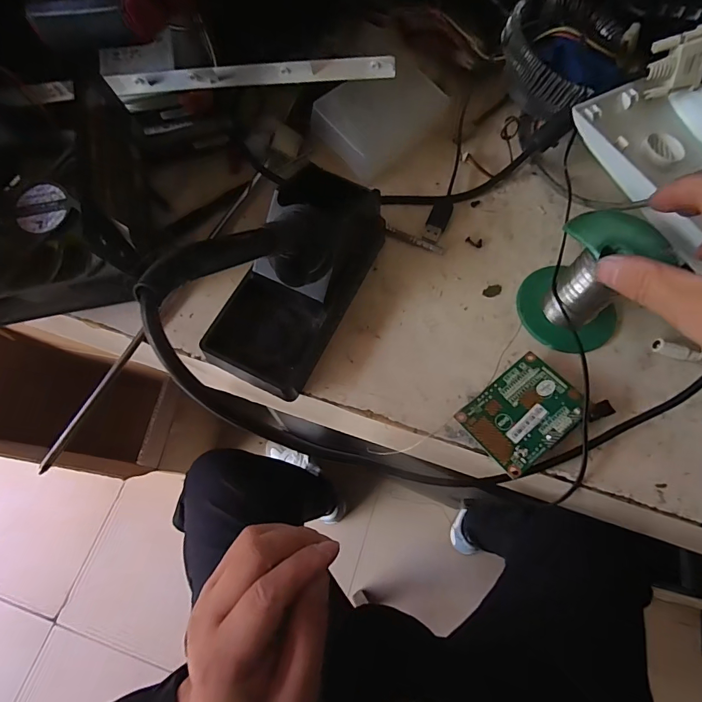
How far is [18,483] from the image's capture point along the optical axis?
42.40 inches

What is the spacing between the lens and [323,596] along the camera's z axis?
0.228 m

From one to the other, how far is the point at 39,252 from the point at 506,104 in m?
0.391

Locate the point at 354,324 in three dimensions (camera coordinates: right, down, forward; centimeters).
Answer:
(0.2, -1.9, 30.2)

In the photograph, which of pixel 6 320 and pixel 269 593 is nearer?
pixel 269 593

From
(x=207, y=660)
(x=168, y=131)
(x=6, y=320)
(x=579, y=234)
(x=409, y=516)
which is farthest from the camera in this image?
(x=409, y=516)

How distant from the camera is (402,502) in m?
0.984

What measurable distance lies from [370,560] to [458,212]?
84.6 cm

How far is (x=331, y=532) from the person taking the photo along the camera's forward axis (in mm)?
926

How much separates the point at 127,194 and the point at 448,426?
0.269 meters

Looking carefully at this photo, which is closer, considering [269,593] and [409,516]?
[269,593]

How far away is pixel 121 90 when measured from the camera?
305 mm

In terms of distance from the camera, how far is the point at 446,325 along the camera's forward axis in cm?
30.3

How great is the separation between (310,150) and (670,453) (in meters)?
0.342

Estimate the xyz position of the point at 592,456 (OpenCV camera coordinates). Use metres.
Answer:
(0.157, 0.069, 0.270)

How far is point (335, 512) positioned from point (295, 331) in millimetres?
716

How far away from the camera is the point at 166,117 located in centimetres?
32.5

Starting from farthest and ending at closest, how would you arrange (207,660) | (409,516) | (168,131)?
(409,516), (168,131), (207,660)

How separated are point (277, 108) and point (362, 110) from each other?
0.069 m

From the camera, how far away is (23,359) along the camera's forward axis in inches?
31.78

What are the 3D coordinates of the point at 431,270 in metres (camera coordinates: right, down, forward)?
(0.062, -0.062, 0.318)

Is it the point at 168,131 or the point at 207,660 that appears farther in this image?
the point at 168,131

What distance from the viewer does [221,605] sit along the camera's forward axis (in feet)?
0.701
